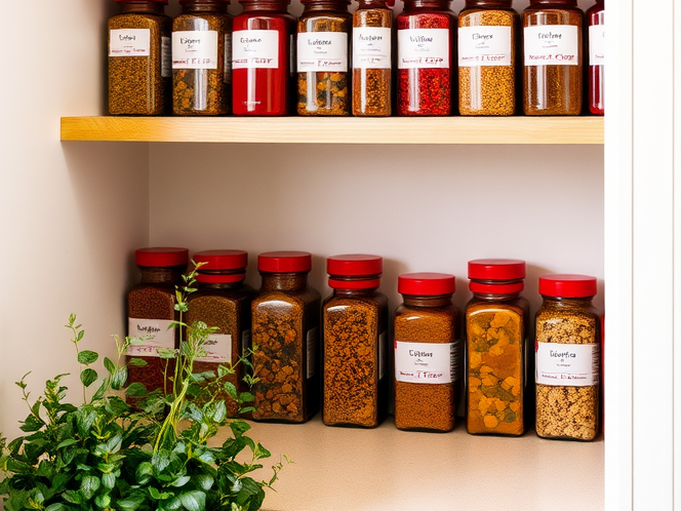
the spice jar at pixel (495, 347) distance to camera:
1.2 metres
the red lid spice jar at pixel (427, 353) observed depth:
1.3 metres
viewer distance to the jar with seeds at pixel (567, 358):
1.2 metres
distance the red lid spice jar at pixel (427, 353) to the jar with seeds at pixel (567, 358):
0.1 metres
